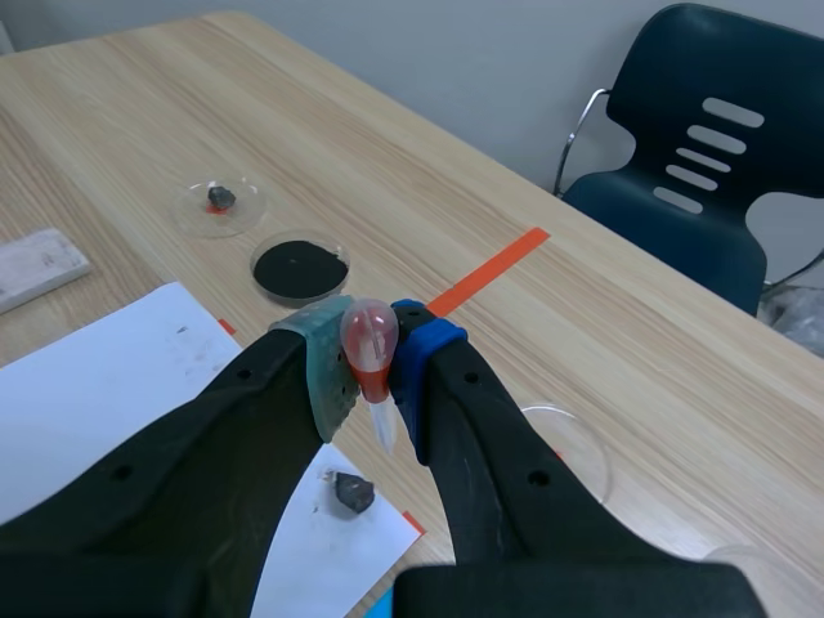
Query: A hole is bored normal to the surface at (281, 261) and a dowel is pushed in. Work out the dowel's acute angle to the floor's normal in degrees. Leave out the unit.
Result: 3
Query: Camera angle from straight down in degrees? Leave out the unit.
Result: 40
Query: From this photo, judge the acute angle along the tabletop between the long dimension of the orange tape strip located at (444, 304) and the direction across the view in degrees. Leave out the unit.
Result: 45
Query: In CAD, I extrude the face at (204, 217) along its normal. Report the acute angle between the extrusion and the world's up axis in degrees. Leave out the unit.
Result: 0
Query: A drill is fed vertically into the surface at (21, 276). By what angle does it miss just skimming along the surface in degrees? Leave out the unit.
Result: 88
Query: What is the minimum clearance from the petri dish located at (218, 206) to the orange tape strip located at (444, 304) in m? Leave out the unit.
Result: 0.196
